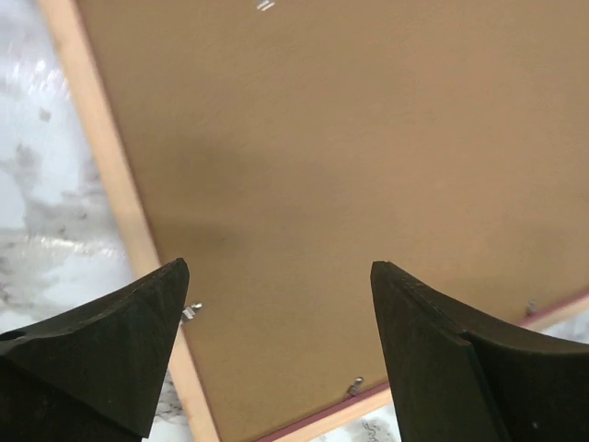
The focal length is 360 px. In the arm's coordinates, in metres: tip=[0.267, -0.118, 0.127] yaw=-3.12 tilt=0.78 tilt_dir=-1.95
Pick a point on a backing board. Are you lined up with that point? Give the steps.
Backing board: pixel (309, 142)
Spot straight below the gripper: (236, 232)
Gap right in the image ≈ 0.051 m
Gap up in the image ≈ 0.058 m
Image right, in the arm's axes = (cos(yaw), sin(yaw)) = (cos(-3.12), sin(-3.12)) = (-1.000, -0.022)
Image up, in the arm's axes = (-sin(yaw), cos(yaw)) = (0.022, -1.000)
Move = gap right × image right + gap up × image up = 0.051 × (-1.000, -0.022) + 0.058 × (0.022, -1.000) = (-0.050, -0.059) m
Target = tip + move = (0.267, -0.118) + (-0.050, -0.059) = (0.217, -0.177) m
Length of the move = √((-0.050)² + (-0.059)²) = 0.077 m
Lined up (within 0.02 m)? 0.077 ≥ 0.02, so no
